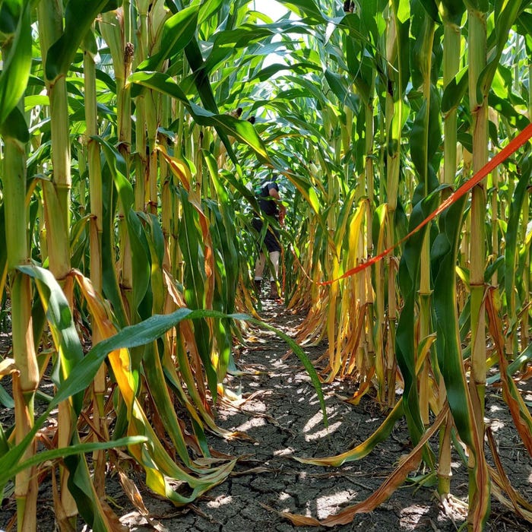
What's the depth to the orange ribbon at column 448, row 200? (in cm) 202 cm
